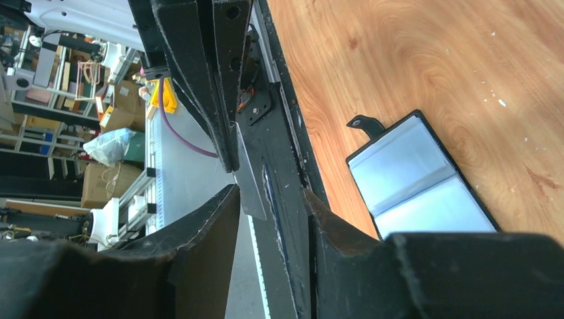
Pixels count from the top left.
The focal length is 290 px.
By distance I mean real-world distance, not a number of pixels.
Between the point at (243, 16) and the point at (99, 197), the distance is 161 in.
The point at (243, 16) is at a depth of 6 in.
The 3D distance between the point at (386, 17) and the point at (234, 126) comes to 11 in.
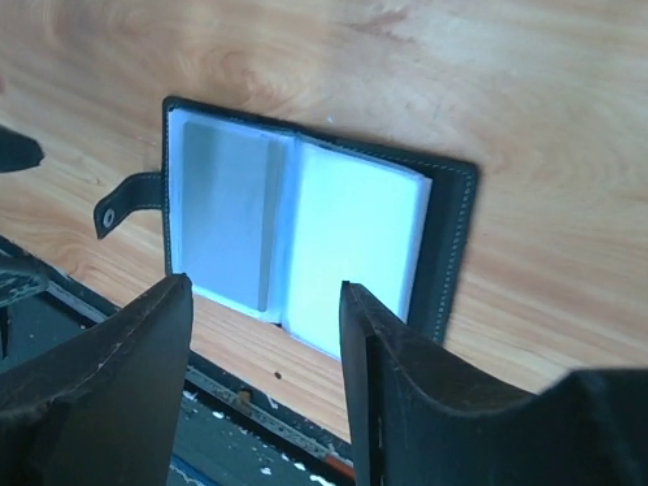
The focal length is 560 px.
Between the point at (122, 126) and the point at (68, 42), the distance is 2 in.
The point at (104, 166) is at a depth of 12 in.
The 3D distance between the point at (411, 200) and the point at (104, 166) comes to 8 in.
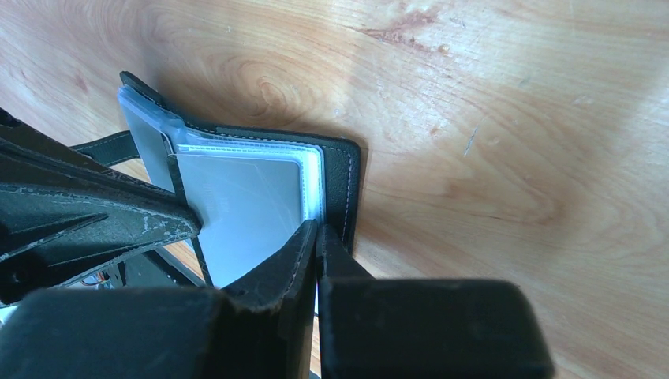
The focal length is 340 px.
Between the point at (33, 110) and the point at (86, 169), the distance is 12 in.
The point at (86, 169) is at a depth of 5 in.
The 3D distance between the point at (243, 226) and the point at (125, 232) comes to 2 in.
